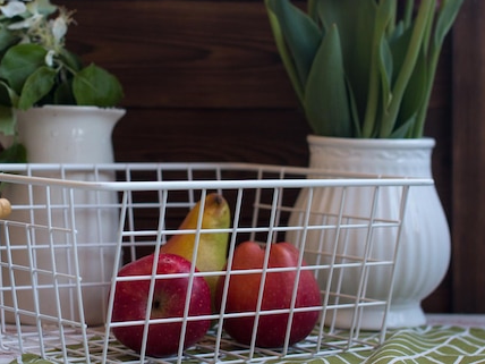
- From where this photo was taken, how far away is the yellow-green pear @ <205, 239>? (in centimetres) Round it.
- 105 centimetres
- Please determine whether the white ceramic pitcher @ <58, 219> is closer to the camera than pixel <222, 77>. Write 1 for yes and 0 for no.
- 1
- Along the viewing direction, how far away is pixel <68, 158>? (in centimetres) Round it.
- 113 centimetres
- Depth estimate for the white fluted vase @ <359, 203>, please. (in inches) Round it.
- 44 inches
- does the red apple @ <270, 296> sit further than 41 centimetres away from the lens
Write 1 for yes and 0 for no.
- 1
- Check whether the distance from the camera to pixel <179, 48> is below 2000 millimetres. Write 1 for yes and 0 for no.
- 1
